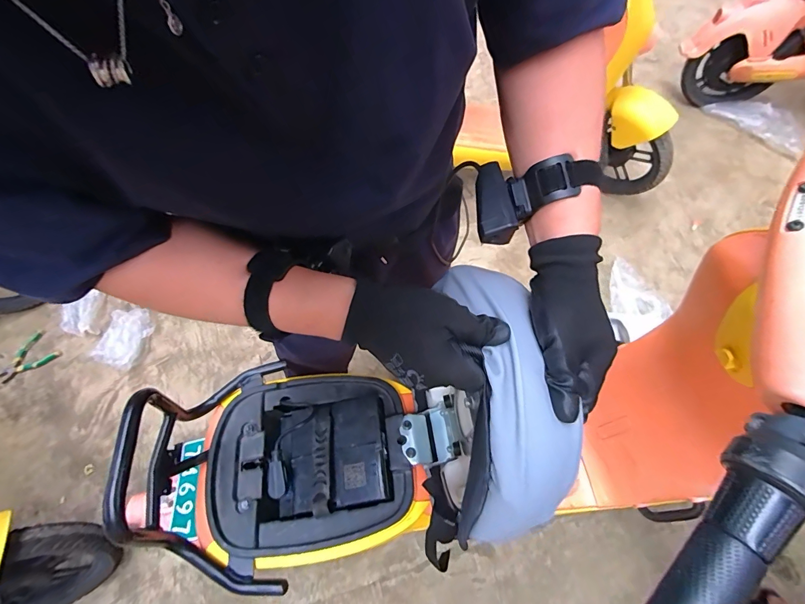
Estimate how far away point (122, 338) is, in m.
1.30
